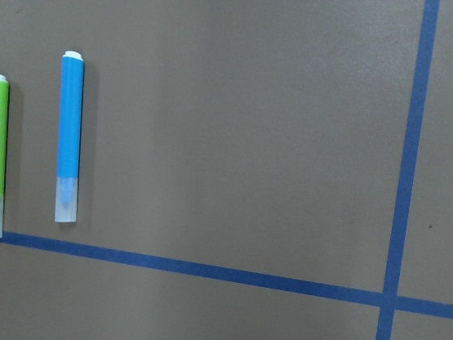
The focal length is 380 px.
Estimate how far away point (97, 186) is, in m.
0.302
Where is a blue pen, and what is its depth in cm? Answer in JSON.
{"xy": [72, 73], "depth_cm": 29.5}
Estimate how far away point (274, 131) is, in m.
0.282
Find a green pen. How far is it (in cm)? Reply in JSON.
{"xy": [0, 83], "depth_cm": 30.3}
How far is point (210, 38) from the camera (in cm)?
28.9
